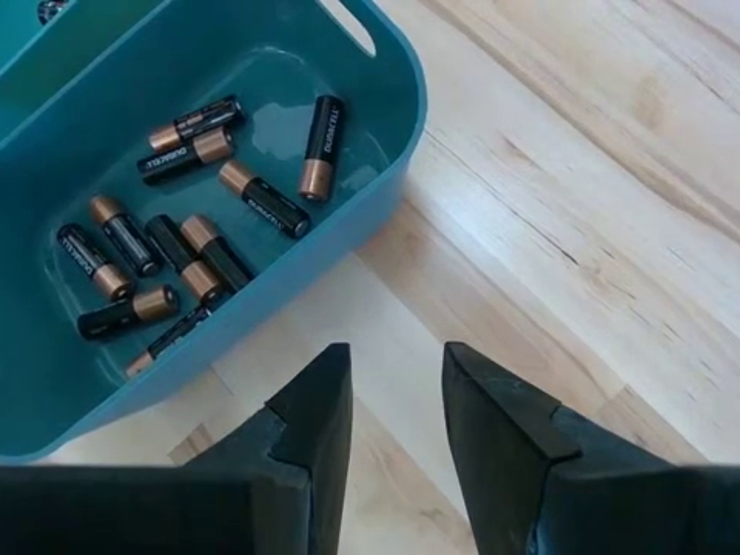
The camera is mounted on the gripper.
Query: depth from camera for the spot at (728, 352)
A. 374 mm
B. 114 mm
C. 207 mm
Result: C. 207 mm
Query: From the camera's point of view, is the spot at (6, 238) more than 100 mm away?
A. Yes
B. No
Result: A. Yes
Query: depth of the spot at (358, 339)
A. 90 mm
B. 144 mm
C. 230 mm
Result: C. 230 mm
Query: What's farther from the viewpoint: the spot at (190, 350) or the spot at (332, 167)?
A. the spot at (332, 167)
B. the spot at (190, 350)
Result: A. the spot at (332, 167)
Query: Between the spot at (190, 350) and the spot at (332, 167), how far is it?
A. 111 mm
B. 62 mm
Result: A. 111 mm
